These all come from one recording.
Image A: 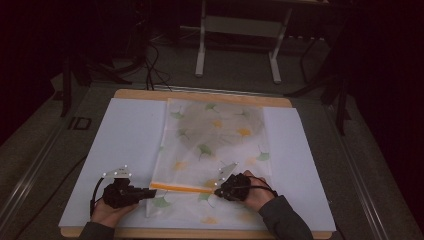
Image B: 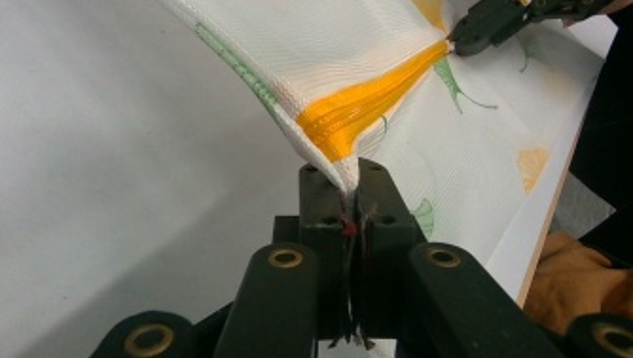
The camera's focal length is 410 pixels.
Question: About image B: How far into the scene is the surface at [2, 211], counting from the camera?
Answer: 4.1 inches

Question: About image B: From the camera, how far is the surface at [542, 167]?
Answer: 10.0 inches

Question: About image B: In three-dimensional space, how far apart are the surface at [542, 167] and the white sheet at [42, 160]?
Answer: 10.1 inches

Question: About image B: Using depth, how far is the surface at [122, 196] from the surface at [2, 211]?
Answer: 1.2 inches

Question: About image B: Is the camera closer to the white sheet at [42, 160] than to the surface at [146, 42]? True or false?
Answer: True

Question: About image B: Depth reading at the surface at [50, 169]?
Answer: 4.5 inches

